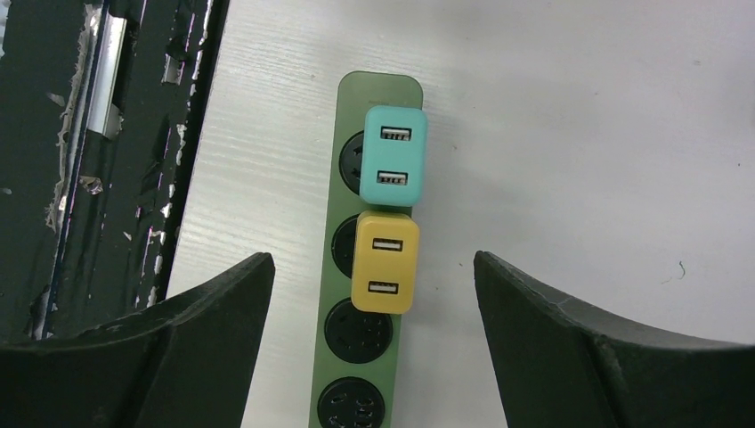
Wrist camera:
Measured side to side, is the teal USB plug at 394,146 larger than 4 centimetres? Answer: no
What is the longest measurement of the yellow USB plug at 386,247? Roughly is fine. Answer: 4 centimetres
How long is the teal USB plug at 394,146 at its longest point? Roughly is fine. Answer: 4 centimetres
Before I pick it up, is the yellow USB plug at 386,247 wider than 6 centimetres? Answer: no
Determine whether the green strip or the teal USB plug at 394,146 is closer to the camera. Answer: the teal USB plug
